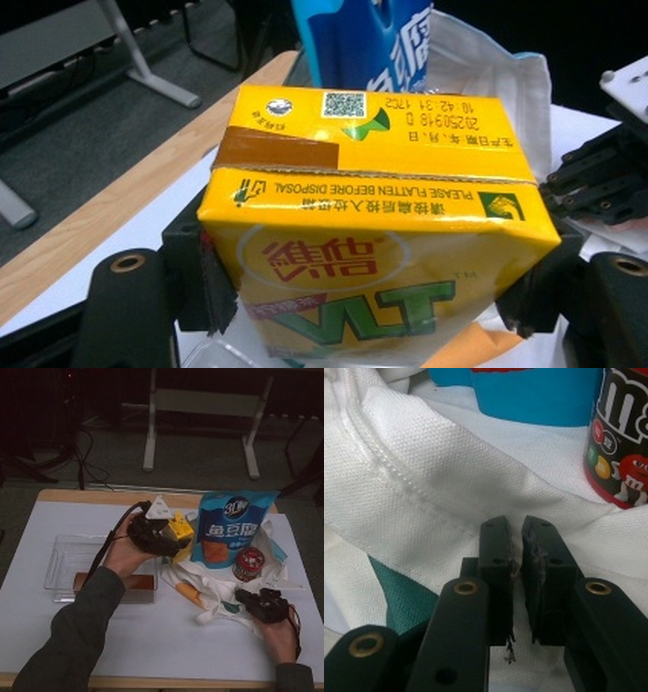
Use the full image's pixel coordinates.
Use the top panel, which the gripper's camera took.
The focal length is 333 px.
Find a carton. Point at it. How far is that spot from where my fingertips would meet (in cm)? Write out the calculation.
Where the fingertips would meet: at (353, 190), depth ~ 11.2 cm
Carton: at (367, 230), depth ~ 6.4 cm
Forward = object depth - fingertip depth = 6.4 - 11.2 = -4.8 cm
Right of the fingertips ~ -0.1 cm
Down from the fingertips ~ 0.7 cm
Distance = sqrt(forward**2 + right**2 + down**2) = sqrt((-4.8)**2 + (-0.1)**2 + 0.7**2) = 4.9 cm
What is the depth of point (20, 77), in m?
1.312
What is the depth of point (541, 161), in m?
0.297
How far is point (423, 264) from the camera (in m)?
0.072
